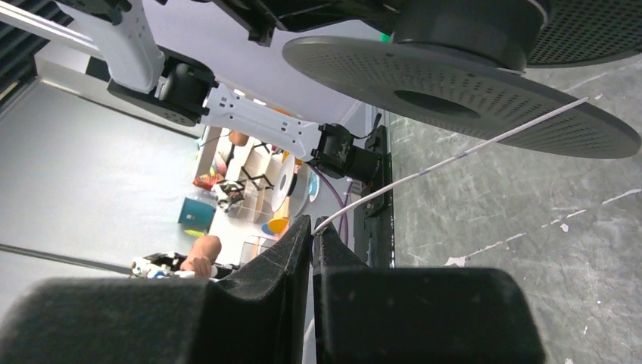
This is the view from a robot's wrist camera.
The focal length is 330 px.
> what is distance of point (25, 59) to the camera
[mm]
I'd estimate 2840 mm.
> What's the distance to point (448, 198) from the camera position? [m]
Depth: 0.452 m.
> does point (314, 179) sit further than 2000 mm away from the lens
no
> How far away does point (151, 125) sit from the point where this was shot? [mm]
Looks like 3225 mm.
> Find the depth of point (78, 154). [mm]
It's 2832 mm away.
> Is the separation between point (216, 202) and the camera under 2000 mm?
no
